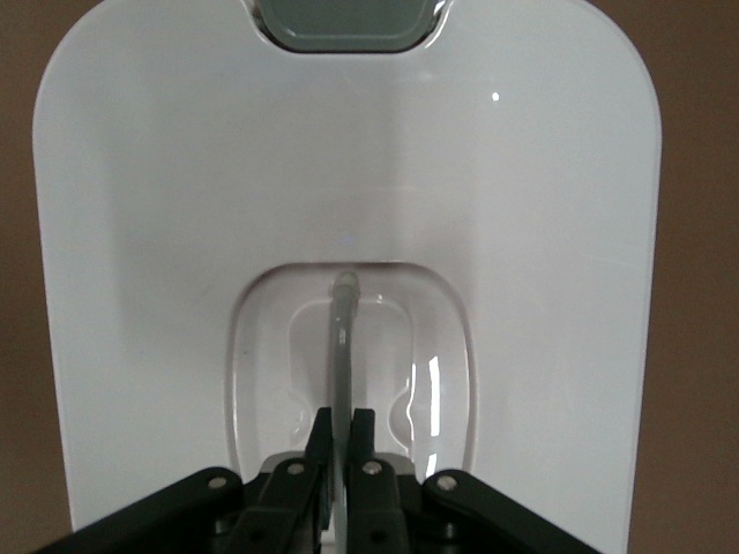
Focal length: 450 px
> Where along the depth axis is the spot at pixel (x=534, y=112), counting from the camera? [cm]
About 16.2 centimeters from the camera.
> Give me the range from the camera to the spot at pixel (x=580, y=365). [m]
Around 0.176 meters.
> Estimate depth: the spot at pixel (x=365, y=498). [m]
I'd say 0.102 meters.
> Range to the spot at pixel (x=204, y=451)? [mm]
The spot at pixel (x=204, y=451) sits about 179 millimeters away.
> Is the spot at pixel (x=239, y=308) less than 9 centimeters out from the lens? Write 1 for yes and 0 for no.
0
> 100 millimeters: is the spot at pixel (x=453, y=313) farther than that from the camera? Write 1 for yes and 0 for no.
1
